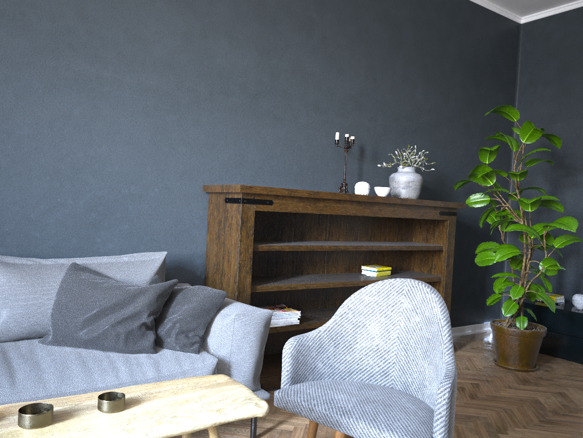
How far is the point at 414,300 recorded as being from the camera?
6.16 feet

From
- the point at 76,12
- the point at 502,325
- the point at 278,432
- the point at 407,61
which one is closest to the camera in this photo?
the point at 278,432

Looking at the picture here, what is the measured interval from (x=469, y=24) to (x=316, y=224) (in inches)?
94.4

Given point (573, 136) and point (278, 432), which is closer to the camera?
point (278, 432)

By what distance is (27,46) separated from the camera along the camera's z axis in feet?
8.08

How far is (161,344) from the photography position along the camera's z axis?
2.20 metres

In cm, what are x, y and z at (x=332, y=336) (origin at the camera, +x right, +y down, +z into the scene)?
(16, 42, 196)

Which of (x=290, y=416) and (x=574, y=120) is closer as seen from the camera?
(x=290, y=416)

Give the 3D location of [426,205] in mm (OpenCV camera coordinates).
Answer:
(940, -149, 3508)

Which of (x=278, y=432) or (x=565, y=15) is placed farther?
(x=565, y=15)

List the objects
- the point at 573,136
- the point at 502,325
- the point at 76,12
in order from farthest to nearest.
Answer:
the point at 573,136, the point at 502,325, the point at 76,12

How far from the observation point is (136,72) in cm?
277

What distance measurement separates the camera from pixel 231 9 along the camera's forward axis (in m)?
3.08

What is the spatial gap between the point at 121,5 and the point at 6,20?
0.58 metres

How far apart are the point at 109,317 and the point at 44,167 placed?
931mm

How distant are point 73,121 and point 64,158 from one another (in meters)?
0.20

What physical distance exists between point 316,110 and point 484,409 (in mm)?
2146

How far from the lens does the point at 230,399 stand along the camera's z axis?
1326 millimetres

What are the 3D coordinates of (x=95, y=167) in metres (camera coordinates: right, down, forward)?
(-1.04, -0.32, 2.68)

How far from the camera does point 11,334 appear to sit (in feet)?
7.06

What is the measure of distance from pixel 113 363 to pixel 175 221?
3.65 feet

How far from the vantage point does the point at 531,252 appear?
3.68 m

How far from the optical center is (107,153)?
2.71 meters
